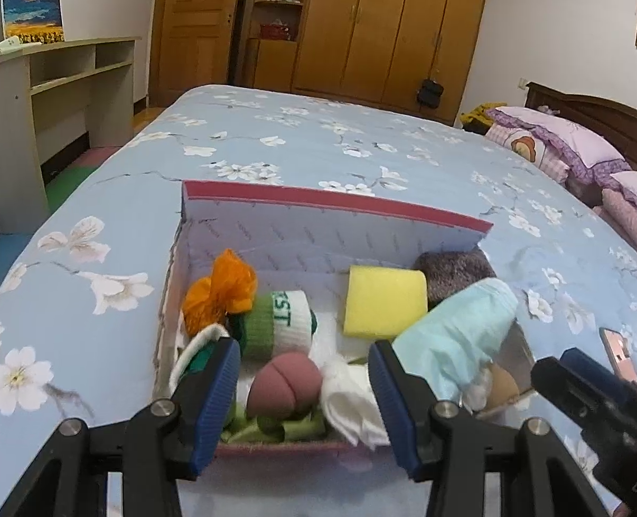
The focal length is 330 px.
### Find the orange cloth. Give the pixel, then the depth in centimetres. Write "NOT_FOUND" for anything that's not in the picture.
[220, 290], 20.1 centimetres

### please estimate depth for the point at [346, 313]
The distance from the camera to the point at [346, 313] is 24.7 centimetres.

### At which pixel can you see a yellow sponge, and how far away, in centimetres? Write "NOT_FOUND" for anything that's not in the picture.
[386, 301], 24.8 centimetres

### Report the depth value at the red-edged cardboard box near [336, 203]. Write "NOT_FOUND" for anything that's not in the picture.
The camera sees the red-edged cardboard box near [336, 203] at a depth of 24.7 centimetres.

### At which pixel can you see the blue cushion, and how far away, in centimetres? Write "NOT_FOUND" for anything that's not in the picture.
NOT_FOUND

